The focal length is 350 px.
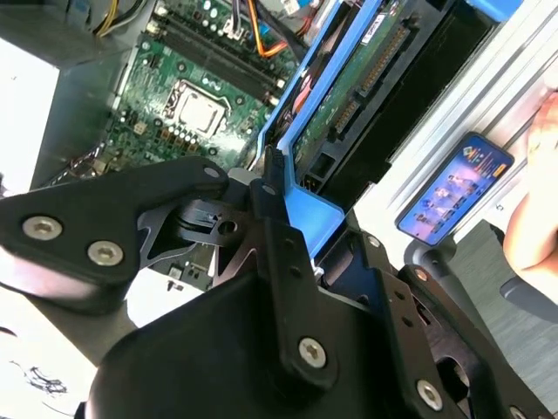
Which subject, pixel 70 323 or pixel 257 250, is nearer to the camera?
pixel 70 323

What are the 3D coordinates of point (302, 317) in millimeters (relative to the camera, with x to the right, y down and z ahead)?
(5, 22, 70)

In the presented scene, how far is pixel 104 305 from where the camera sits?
64 millimetres

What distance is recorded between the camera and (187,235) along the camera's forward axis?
10.4 cm

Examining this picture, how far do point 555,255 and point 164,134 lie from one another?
2.247 ft

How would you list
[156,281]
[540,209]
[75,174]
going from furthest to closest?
[540,209] > [75,174] > [156,281]

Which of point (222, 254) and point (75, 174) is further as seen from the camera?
point (75, 174)

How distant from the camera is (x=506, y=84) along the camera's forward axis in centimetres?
41.9

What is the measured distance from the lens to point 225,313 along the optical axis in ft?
0.232

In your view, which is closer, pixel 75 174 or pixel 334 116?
pixel 334 116

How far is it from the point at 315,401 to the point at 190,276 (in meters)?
0.325

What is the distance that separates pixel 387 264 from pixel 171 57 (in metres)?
0.367

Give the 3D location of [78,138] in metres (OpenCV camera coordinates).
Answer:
(-0.217, -0.075, 0.373)

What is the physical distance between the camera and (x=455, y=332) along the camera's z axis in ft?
0.320

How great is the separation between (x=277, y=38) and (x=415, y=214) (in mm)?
306

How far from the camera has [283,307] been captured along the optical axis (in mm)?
70

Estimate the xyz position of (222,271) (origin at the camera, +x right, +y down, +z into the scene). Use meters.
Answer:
(-0.017, 0.019, 0.106)

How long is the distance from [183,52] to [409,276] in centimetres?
36.3

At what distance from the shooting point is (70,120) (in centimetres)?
32.6

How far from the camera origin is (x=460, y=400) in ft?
0.296

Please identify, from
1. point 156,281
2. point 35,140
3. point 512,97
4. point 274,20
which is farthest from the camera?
point 512,97

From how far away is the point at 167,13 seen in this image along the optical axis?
35.8cm

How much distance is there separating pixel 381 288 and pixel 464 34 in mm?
83
